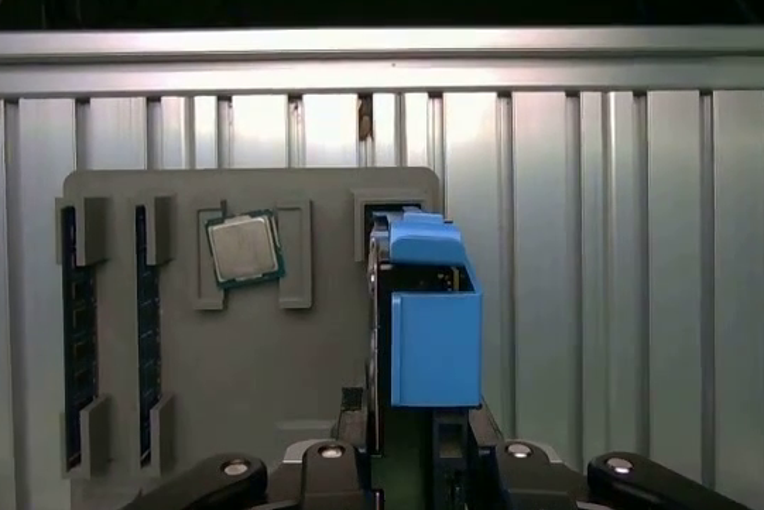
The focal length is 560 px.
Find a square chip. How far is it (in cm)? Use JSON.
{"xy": [246, 249], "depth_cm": 29.4}
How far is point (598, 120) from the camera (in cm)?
32.1
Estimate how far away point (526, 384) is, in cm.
32.0
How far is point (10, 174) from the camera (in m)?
0.307
